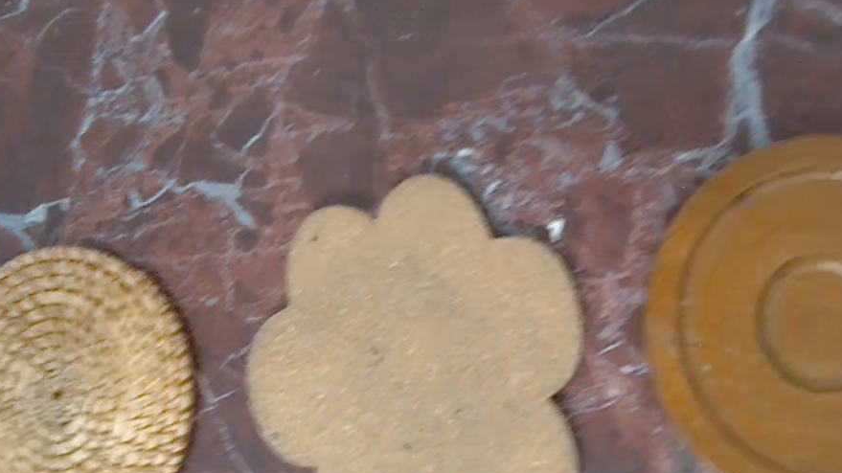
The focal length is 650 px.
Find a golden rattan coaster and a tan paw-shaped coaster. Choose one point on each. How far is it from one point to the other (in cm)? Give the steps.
Golden rattan coaster: at (65, 381), depth ≈ 24.0 cm
Tan paw-shaped coaster: at (417, 353), depth ≈ 22.0 cm
Gap across the image ≈ 13.3 cm
Depth gap = 24.0 − 22.0 = 2.0 cm
Distance = √(gap across the image² + depth gap²) = √(13.3² + 2.0²) = 13.4 cm
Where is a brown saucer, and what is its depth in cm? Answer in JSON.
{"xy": [838, 298], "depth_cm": 19.9}
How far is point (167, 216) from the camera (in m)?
0.243
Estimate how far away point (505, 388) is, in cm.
21.5
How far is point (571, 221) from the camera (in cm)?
22.2
